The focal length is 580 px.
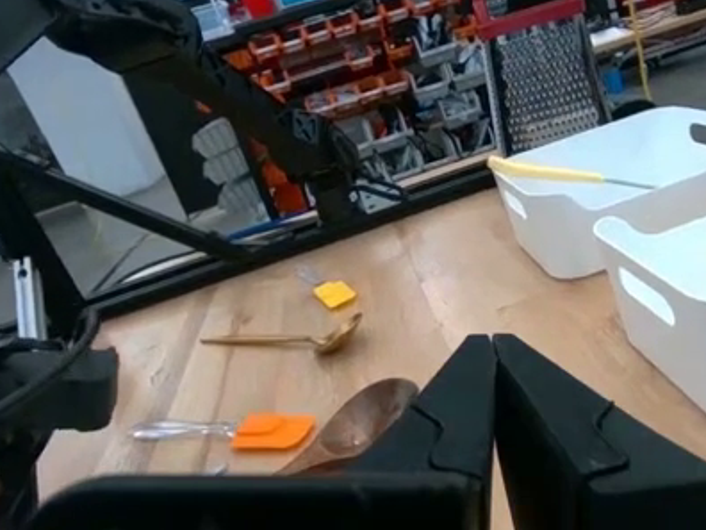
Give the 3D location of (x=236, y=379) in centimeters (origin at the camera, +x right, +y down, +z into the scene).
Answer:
(-9.8, 9.8, 51.5)

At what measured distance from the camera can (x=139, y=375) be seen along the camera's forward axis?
0.59 metres

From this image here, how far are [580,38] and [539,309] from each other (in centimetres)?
32.9

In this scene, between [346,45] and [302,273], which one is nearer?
[302,273]

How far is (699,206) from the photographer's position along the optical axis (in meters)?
0.43

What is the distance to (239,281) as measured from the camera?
74.8cm

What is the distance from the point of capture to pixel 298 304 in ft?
2.03

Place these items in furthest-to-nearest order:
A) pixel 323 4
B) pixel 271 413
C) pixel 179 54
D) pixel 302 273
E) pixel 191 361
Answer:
1. pixel 323 4
2. pixel 302 273
3. pixel 191 361
4. pixel 179 54
5. pixel 271 413

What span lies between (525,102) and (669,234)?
1.009ft

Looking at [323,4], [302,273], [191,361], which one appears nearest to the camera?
[191,361]

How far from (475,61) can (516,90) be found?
1.72 meters

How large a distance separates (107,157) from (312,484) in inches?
204.70

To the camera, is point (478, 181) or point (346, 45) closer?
point (478, 181)

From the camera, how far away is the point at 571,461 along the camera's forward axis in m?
0.06

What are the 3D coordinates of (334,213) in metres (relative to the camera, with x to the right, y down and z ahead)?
(-0.022, -0.068, 0.765)

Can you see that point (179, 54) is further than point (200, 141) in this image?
No

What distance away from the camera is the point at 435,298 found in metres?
0.52

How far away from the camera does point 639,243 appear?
1.163ft

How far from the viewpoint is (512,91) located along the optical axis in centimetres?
62.0

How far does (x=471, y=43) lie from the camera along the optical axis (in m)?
2.19

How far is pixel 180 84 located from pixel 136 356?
11.28 inches

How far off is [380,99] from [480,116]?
1.342 feet

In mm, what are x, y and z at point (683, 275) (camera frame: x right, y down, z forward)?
(225, 7, 366)
